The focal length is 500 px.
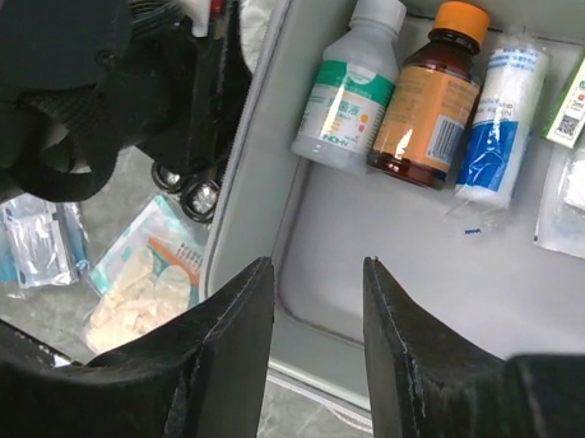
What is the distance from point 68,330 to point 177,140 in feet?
0.754

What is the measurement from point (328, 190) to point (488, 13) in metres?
0.137

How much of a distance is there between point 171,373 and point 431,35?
0.248 m

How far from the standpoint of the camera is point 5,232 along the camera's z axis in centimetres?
42.7

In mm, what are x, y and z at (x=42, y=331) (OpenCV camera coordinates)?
(-197, 89, 414)

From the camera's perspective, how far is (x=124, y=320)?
373 mm

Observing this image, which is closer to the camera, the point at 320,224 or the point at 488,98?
the point at 488,98

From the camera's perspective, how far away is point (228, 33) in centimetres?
23.6

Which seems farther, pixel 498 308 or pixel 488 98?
pixel 498 308

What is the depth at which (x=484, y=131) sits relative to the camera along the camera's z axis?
25.2 centimetres

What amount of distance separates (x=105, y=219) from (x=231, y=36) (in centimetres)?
20.9

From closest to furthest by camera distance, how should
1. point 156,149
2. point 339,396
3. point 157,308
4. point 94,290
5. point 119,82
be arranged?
1. point 119,82
2. point 339,396
3. point 156,149
4. point 157,308
5. point 94,290

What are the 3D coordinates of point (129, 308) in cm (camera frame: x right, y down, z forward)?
(-11.7, 6.5, 37.2)

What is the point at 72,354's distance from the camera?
402mm

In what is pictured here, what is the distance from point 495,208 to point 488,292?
5.1 cm

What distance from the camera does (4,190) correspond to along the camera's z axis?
0.190 meters

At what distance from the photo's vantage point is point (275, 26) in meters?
0.249

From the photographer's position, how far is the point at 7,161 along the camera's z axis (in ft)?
0.512

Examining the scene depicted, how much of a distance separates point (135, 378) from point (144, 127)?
184 mm

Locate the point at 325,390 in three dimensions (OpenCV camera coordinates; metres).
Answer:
(0.016, 0.081, 0.238)

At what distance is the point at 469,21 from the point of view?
254mm

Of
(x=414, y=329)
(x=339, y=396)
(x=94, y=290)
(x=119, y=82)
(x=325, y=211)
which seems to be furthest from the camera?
(x=94, y=290)

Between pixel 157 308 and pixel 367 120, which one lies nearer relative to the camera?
pixel 367 120
